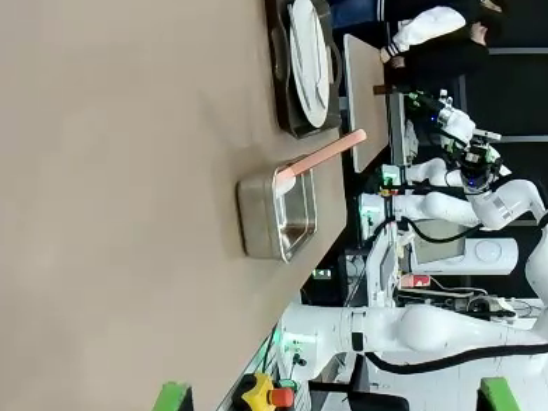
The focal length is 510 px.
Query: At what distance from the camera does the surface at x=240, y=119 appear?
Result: 675 mm
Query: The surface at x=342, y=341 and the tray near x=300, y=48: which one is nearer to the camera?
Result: The tray near x=300, y=48
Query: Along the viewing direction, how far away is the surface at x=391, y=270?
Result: 2815 mm
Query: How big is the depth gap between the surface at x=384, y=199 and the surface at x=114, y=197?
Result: 1882 mm
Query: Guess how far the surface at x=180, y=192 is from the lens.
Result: 521 mm
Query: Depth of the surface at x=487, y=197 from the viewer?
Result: 1297 mm
